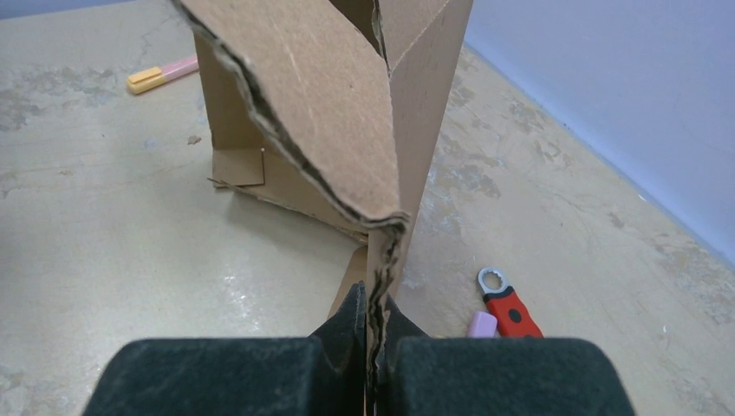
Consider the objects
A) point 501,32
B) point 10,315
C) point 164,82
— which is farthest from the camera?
point 501,32

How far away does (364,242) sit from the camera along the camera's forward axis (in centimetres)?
40.1

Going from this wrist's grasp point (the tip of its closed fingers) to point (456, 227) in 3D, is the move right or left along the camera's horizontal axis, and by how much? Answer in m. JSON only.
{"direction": "right", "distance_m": 0.095}

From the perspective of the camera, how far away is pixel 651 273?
0.427 m

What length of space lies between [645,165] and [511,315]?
1.081ft

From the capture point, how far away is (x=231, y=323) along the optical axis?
1.113 feet

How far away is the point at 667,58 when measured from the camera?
0.453m

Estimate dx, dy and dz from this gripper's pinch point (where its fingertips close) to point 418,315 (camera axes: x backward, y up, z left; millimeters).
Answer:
(-217, -73, -44)

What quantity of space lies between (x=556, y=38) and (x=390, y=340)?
2.020 ft

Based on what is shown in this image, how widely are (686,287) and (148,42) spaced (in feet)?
2.563

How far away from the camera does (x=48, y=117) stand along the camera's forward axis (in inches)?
17.72

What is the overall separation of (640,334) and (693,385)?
5.8 centimetres

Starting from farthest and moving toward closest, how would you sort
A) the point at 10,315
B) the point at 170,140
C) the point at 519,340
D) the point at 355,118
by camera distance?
the point at 170,140 > the point at 10,315 > the point at 355,118 > the point at 519,340

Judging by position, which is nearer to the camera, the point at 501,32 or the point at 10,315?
the point at 10,315

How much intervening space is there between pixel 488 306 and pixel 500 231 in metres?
0.100

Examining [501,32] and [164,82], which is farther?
[501,32]

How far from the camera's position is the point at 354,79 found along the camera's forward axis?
71mm

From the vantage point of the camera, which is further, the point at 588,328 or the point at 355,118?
the point at 588,328

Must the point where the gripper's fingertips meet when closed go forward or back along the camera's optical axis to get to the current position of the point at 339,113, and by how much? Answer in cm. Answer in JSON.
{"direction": "back", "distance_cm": 8.4}

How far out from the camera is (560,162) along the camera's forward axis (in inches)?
20.26

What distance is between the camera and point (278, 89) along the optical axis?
5.7 centimetres

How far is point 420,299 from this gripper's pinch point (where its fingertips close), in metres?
0.239

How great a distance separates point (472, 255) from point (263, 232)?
0.742 feet

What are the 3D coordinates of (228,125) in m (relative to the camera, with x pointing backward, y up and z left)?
(-0.403, 0.095, 0.157)

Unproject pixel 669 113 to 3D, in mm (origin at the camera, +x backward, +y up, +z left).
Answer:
(-472, 127, -374)

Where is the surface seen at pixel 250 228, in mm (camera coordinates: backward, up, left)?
(-397, -16, 132)

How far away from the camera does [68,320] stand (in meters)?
0.323
